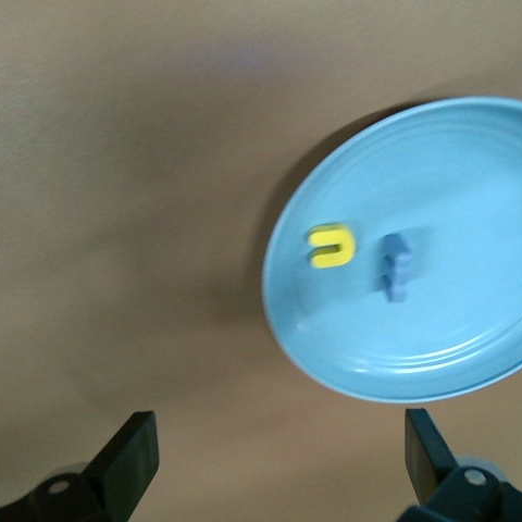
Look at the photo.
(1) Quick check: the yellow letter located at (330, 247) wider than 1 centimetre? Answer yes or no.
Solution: yes
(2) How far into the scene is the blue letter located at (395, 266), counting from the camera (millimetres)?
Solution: That's 240 millimetres.
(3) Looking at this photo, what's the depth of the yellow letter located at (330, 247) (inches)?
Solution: About 9.4 inches from the camera.
